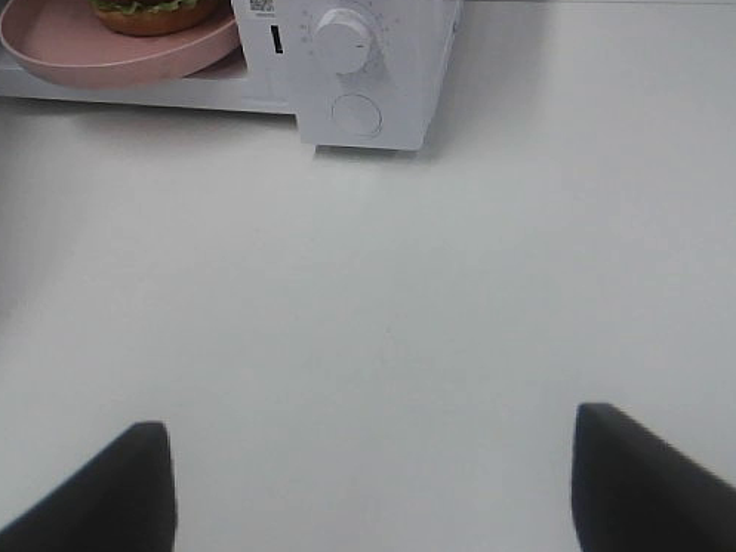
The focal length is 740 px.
What distance separates the spot at pixel x=450, y=497 from the camera in inches? Return JSON.
Answer: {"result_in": 14.8}
What distance separates the spot at pixel x=12, y=196 from the camera in inches? Return JSON.
Answer: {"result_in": 22.3}
What distance separates the plate at x=49, y=34 from the camera in inches? Return JSON.
Answer: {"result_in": 23.7}
What distance separates the spot at pixel x=304, y=312 from the camera in inches? Return JSON.
Answer: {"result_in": 18.3}
What distance separates the spot at pixel x=499, y=416 from the camera in inches? Return JSON.
Answer: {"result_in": 16.0}
What distance separates the spot at pixel x=71, y=95 from the camera in inches? Return JSON.
Answer: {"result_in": 24.2}
Could you estimate how far the spot at pixel x=646, y=416 is from the camera in inches? Return JSON.
Answer: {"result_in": 15.7}
Need depth of the spot at pixel x=2, y=135 from the camera. Use inches. Return JSON.
Answer: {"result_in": 24.4}
